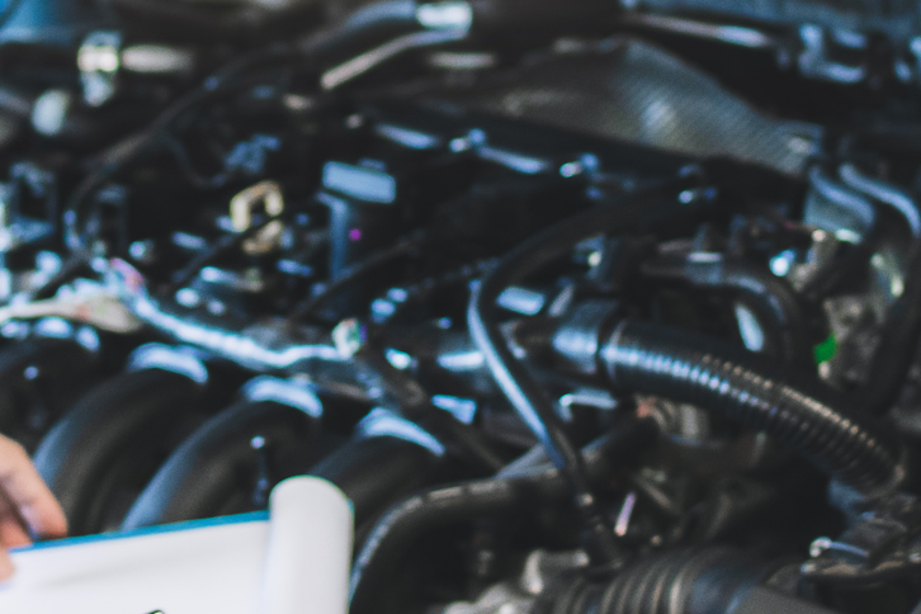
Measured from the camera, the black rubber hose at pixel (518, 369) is 1.160 meters away.
